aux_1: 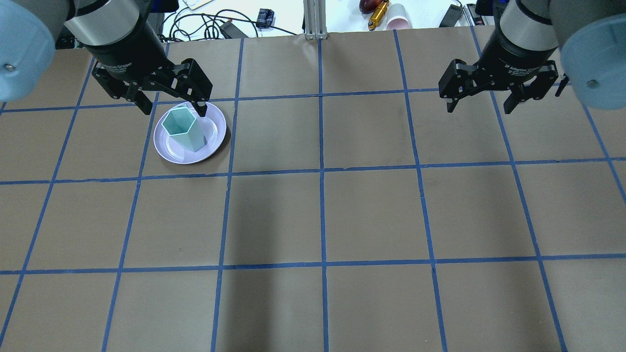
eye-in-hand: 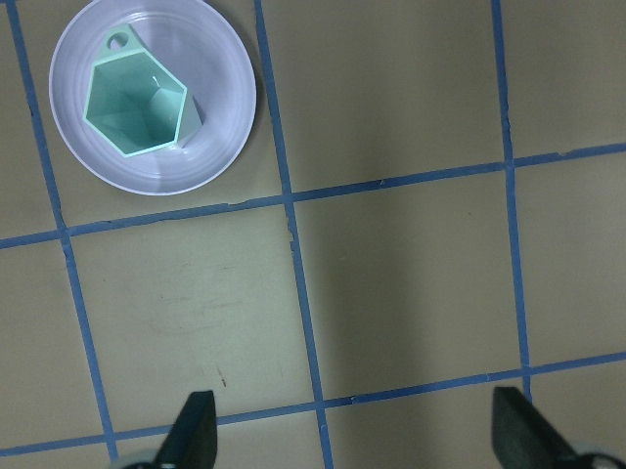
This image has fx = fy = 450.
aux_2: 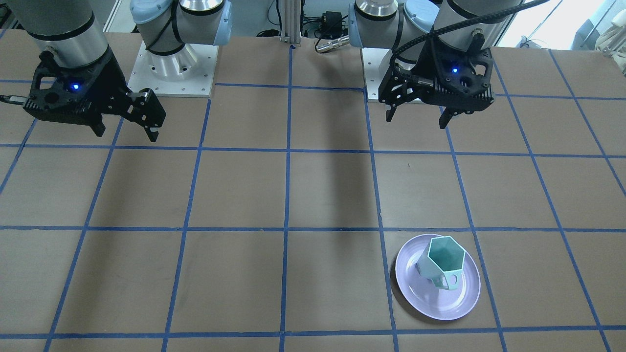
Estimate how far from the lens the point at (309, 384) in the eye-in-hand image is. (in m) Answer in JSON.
{"estimate_m": 0.520}
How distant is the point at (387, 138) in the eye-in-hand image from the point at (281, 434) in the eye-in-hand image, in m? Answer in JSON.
{"estimate_m": 0.358}
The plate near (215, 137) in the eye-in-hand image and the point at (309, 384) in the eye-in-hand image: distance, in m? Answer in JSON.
{"estimate_m": 0.294}
